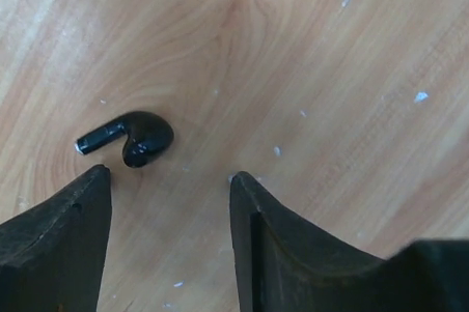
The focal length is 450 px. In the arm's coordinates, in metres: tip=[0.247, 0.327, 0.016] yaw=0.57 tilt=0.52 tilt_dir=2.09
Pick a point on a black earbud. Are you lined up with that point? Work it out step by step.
Black earbud: pixel (146, 129)
Going straight down, the gripper lands at: (168, 176)
Offset right in the image ~ -0.006 m
Offset up in the image ~ 0.019 m
Image right, in the arm's axes = (cos(yaw), sin(yaw)) = (cos(0.57), sin(0.57)) = (0.842, 0.540)
Image up, in the arm's axes = (-sin(yaw), cos(yaw)) = (-0.540, 0.842)
Move = offset right * image right + offset up * image up = -0.006 * (0.842, 0.540) + 0.019 * (-0.540, 0.842) = (-0.015, 0.013) m
Goal = tip + move = (0.247, 0.327) + (-0.015, 0.013) = (0.232, 0.340) m
Distance to move = sqrt((-0.015)**2 + 0.013**2) = 0.01985 m
Lined up (within 0.02 m)? 0.01985 < 0.02, so yes
